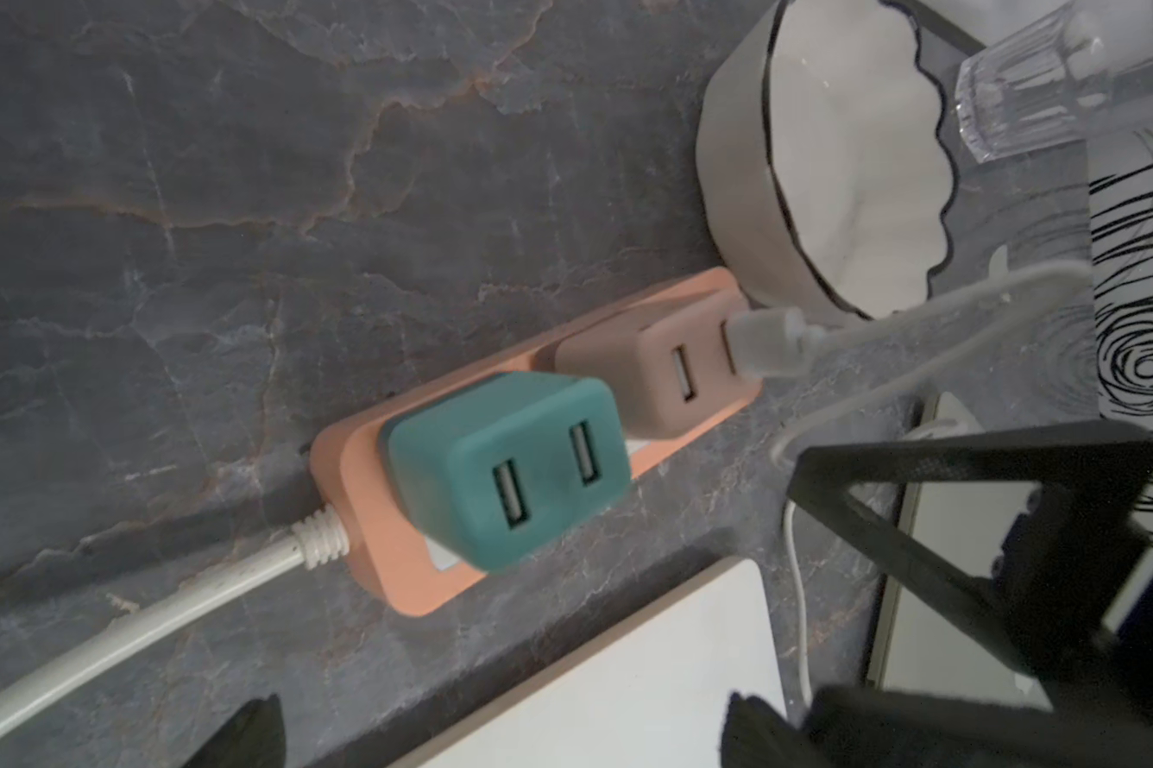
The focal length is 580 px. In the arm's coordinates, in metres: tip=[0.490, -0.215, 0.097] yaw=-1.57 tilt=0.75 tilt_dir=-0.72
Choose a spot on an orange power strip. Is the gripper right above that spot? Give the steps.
Orange power strip: at (387, 582)
Spot straight below the gripper: (345, 599)
Gap right in the image ≈ 0.002 m
Gap up in the image ≈ 0.011 m
Image right, in the arm's axes = (cos(yaw), sin(yaw)) = (cos(-1.57), sin(-1.57)) = (0.001, -1.000)
Image up, in the arm's axes = (-sin(yaw), cos(yaw)) = (1.000, 0.001)
Move = gap right * image right + gap up * image up = 0.002 * (0.001, -1.000) + 0.011 * (1.000, 0.001) = (0.011, -0.002) m
New position = tip + move = (0.490, -0.215) + (0.011, -0.002) = (0.501, -0.217) m
Distance to move = sqrt(0.011^2 + (-0.002)^2) = 0.011 m
Lined up (within 0.02 m)? 0.011 < 0.02, so yes
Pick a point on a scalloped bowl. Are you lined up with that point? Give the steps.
Scalloped bowl: at (835, 141)
Spot straight below the gripper: (345, 599)
Gap right in the image ≈ 0.237 m
Gap up in the image ≈ 0.181 m
Image right, in the arm's axes = (cos(yaw), sin(yaw)) = (cos(-1.57), sin(-1.57)) = (0.001, -1.000)
Image up, in the arm's axes = (-sin(yaw), cos(yaw)) = (1.000, 0.001)
Move = gap right * image right + gap up * image up = 0.237 * (0.001, -1.000) + 0.181 * (1.000, 0.001) = (0.181, -0.237) m
New position = tip + move = (0.490, -0.215) + (0.181, -0.237) = (0.671, -0.452) m
Distance to move = sqrt(0.181^2 + (-0.237)^2) = 0.298 m
Lined up (within 0.02 m)? 0.298 >= 0.02, so no
